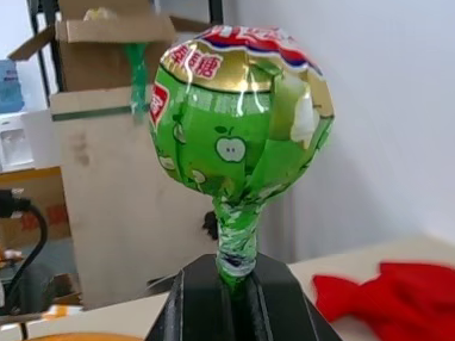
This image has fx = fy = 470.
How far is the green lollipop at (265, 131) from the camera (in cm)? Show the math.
True size ≈ 2.7 cm
Edge pixels: (177, 180), (329, 98)
Apparent size = √((329 − 177)² + (180 − 98)²) = 173 px
Distance = focal length × true size / apparent size = 470 × 2.7 / 173 = 7.3 cm
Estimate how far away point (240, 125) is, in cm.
6.9
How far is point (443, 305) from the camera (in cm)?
53.4
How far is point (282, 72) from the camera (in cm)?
7.1
